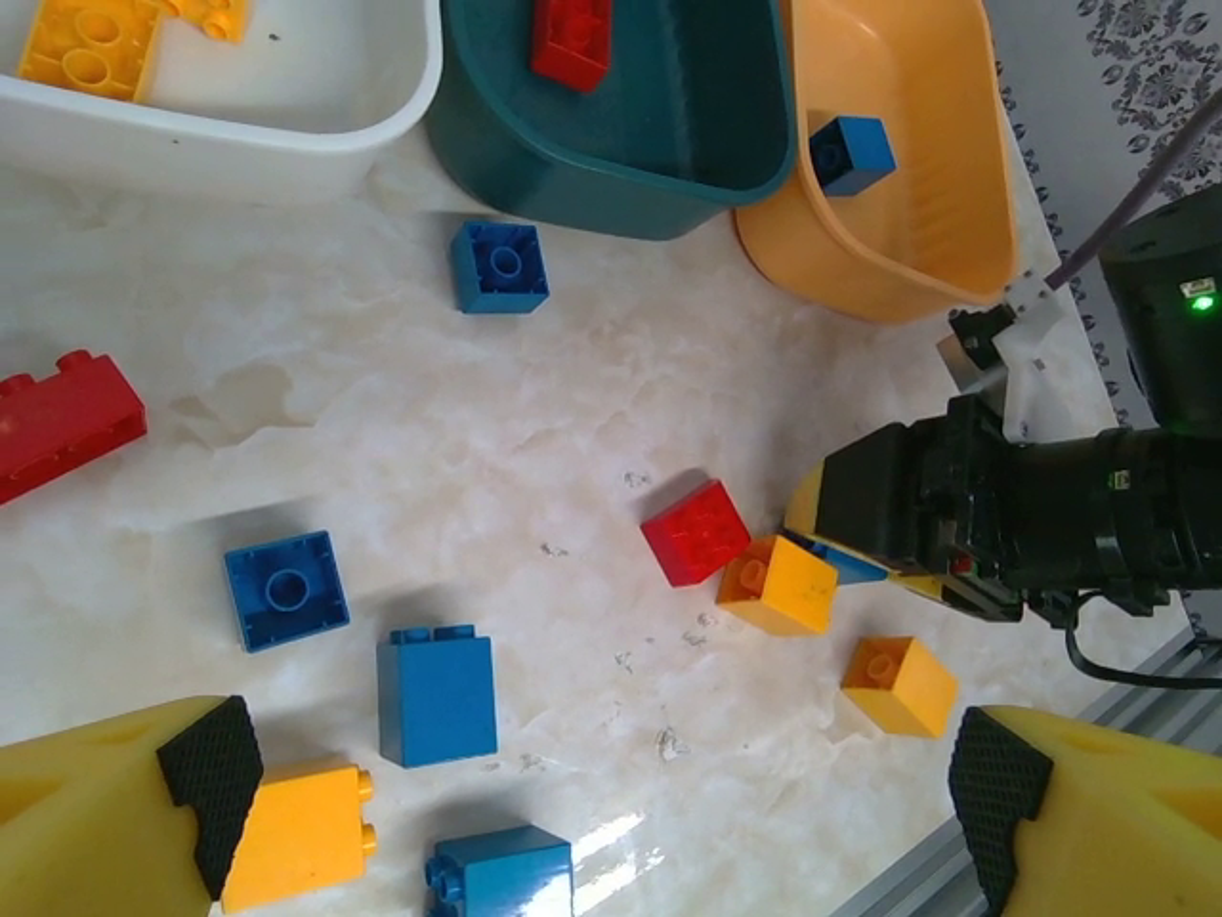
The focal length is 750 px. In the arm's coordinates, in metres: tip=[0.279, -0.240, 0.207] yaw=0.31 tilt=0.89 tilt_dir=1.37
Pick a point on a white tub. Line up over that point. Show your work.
White tub: pixel (270, 148)
Going straight down, the gripper lands at: (308, 703)
Error right in the image ≈ -0.042 m
Error up in the image ≈ 0.158 m
Image right, in the arm's axes = (cos(yaw), sin(yaw)) = (cos(0.31), sin(0.31)) = (0.952, 0.305)
Image up, in the arm's axes = (-sin(yaw), cos(yaw)) = (-0.305, 0.952)
Move = error right * image right + error up * image up = -0.042 * (0.952, 0.305) + 0.158 * (-0.305, 0.952) = (-0.088, 0.138) m
Goal = tip + move = (0.279, -0.240) + (-0.088, 0.138) = (0.191, -0.102) m
Length of the move = sqrt((-0.088)^2 + 0.138^2) = 0.164 m
Already lined up (within 0.02 m)? 0.164 >= 0.02, so no
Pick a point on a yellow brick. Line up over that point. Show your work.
Yellow brick: pixel (898, 682)
Going straight down, the gripper lands at: (308, 703)
Error right in the image ≈ 0.253 m
Error up in the image ≈ 0.009 m
Image right, in the arm's axes = (cos(yaw), sin(yaw)) = (cos(0.31), sin(0.31)) = (0.952, 0.305)
Image up, in the arm's axes = (-sin(yaw), cos(yaw)) = (-0.305, 0.952)
Move = error right * image right + error up * image up = 0.253 * (0.952, 0.305) + 0.009 * (-0.305, 0.952) = (0.238, 0.086) m
Goal = tip + move = (0.279, -0.240) + (0.238, 0.086) = (0.517, -0.154) m
Length of the move = sqrt(0.238^2 + 0.086^2) = 0.253 m
Already lined up (within 0.02 m)? 0.253 >= 0.02, so no
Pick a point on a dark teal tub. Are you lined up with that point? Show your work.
Dark teal tub: pixel (680, 138)
Going straight down, the gripper lands at: (308, 703)
Error right in the image ≈ 0.149 m
Error up in the image ≈ 0.281 m
Image right, in the arm's axes = (cos(yaw), sin(yaw)) = (cos(0.31), sin(0.31)) = (0.952, 0.305)
Image up, in the arm's axes = (-sin(yaw), cos(yaw)) = (-0.305, 0.952)
Move = error right * image right + error up * image up = 0.149 * (0.952, 0.305) + 0.281 * (-0.305, 0.952) = (0.056, 0.313) m
Goal = tip + move = (0.279, -0.240) + (0.056, 0.313) = (0.335, 0.073) m
Length of the move = sqrt(0.056^2 + 0.313^2) = 0.318 m
Lined up (within 0.02 m)? 0.318 >= 0.02, so no
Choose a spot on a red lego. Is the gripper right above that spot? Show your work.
Red lego: pixel (62, 421)
Going straight down, the gripper lands at: (308, 703)
Error right in the image ≈ -0.081 m
Error up in the image ≈ 0.076 m
Image right, in the arm's axes = (cos(yaw), sin(yaw)) = (cos(0.31), sin(0.31)) = (0.952, 0.305)
Image up, in the arm's axes = (-sin(yaw), cos(yaw)) = (-0.305, 0.952)
Move = error right * image right + error up * image up = -0.081 * (0.952, 0.305) + 0.076 * (-0.305, 0.952) = (-0.100, 0.048) m
Goal = tip + move = (0.279, -0.240) + (-0.100, 0.048) = (0.179, -0.192) m
Length of the move = sqrt((-0.100)^2 + 0.048^2) = 0.111 m
Lined up (within 0.02 m)? 0.111 >= 0.02, so no
